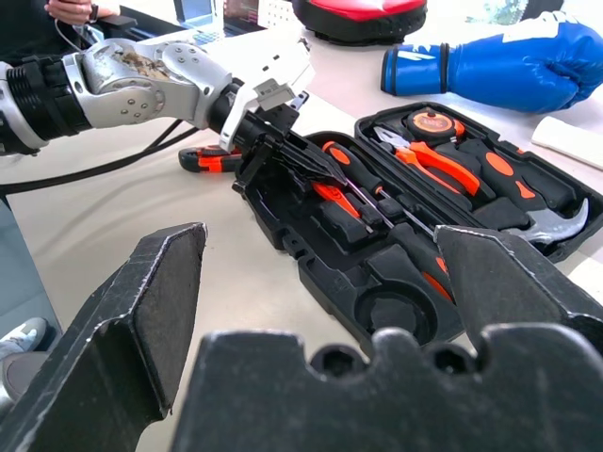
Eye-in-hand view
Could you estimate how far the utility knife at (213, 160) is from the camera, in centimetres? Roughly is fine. 38 centimeters
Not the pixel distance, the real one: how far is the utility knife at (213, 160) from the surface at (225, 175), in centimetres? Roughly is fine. 2 centimeters
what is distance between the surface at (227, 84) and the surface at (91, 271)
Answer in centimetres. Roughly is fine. 19 centimeters
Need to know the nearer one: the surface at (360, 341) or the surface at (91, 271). the surface at (360, 341)
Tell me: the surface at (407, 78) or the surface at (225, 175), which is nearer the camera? the surface at (225, 175)
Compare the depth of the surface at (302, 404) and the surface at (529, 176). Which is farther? the surface at (529, 176)
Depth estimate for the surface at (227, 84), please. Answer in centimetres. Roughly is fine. 32 centimeters
